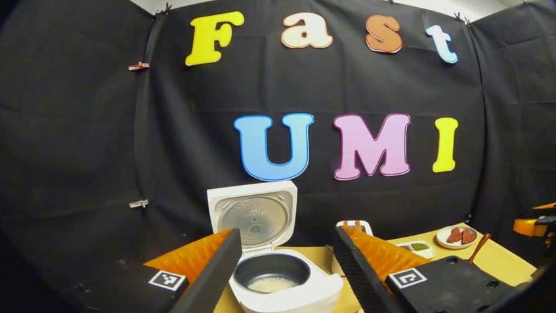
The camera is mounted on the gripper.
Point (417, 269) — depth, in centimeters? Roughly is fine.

7 centimeters

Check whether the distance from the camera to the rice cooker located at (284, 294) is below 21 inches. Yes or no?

yes

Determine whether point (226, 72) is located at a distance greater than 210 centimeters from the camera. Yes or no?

no

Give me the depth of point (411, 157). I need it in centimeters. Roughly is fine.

80 centimeters

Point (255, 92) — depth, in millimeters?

833 millimeters

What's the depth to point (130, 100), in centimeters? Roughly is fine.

80 centimeters

